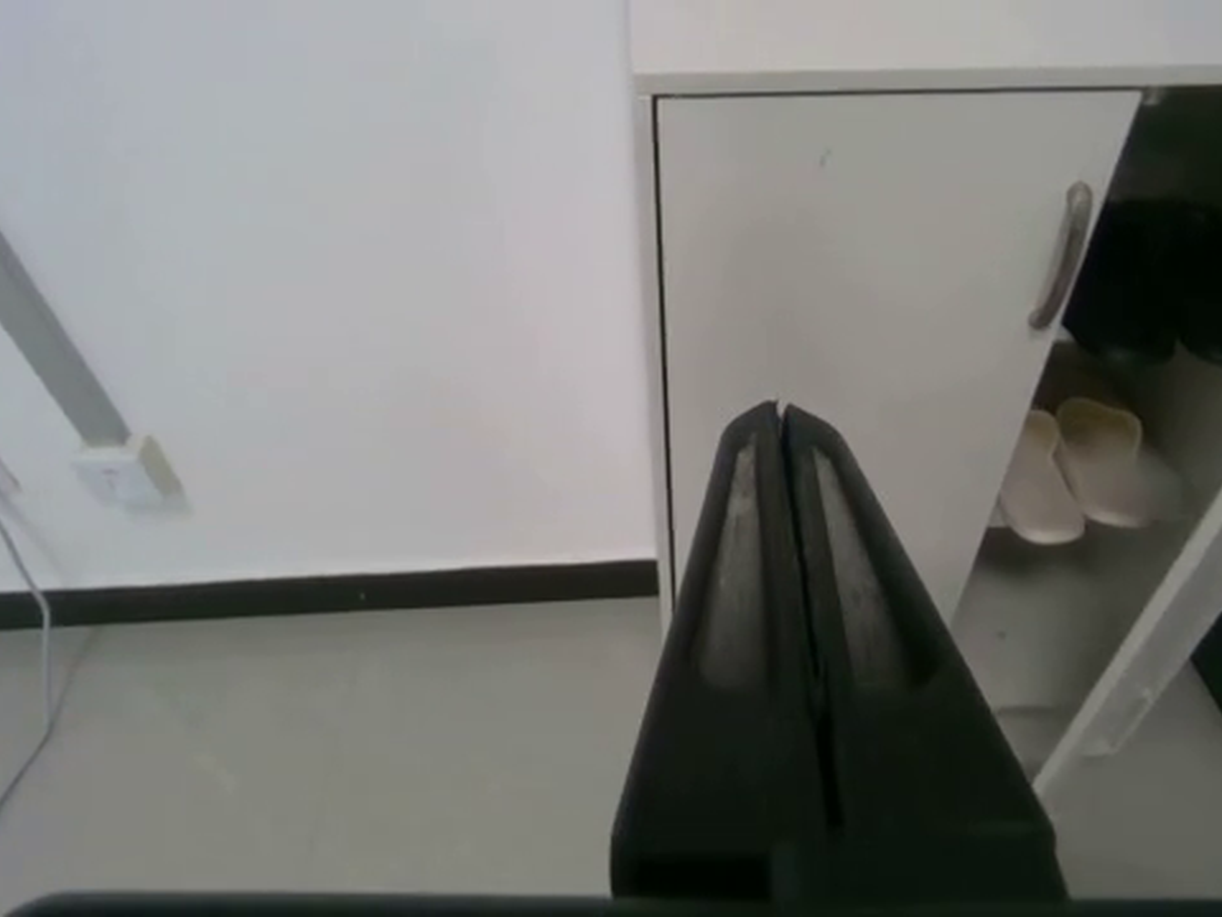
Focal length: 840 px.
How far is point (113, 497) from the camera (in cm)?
94.9
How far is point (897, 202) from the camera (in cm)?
45.9
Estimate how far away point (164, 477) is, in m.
0.952
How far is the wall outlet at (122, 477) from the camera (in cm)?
91.0
